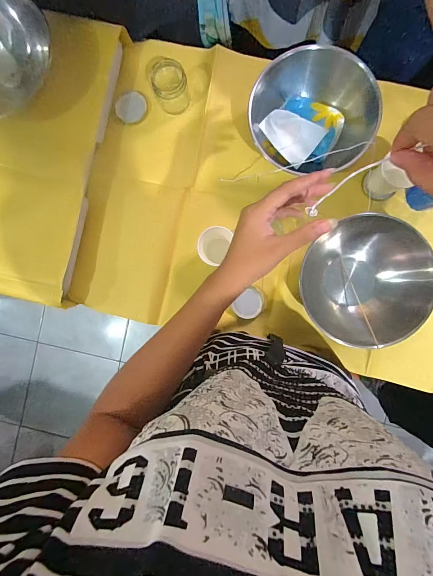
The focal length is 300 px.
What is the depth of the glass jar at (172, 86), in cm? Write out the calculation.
Edges: (161, 58), (180, 114)
Real span ≈ 12.2 cm
Span in pixels = sqrt((180 - 161)^2 + (114 - 58)^2) = 59 px
Distance from the camera = focal length * real span / span in pixels = 300 * 12.2 / 59 = 62.0 cm
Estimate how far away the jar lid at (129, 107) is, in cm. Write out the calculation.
Edges: (131, 90), (131, 125)
Real span ≈ 7.5 cm
Span in pixels = 125 - 90 = 35 px
Distance from the camera = focal length * real span / span in pixels = 300 * 7.5 / 35 = 64.3 cm
